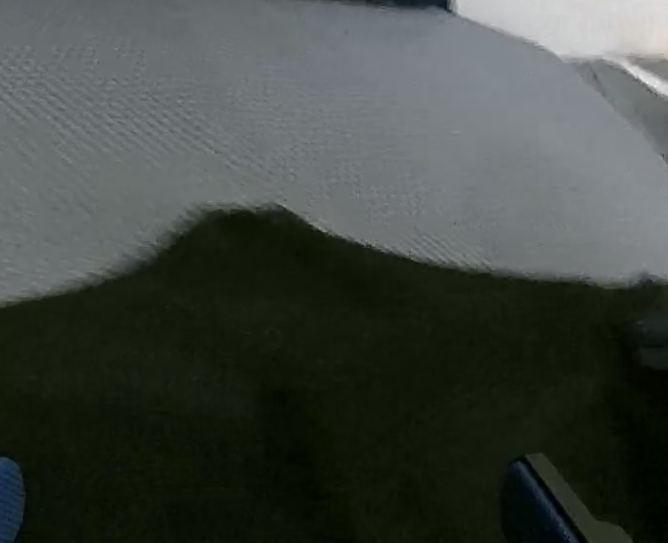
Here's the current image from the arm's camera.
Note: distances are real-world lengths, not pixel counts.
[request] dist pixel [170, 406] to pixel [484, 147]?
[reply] 29.7 cm
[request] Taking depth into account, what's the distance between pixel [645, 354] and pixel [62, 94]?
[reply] 30.4 cm
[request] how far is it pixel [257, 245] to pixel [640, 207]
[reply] 38.1 cm
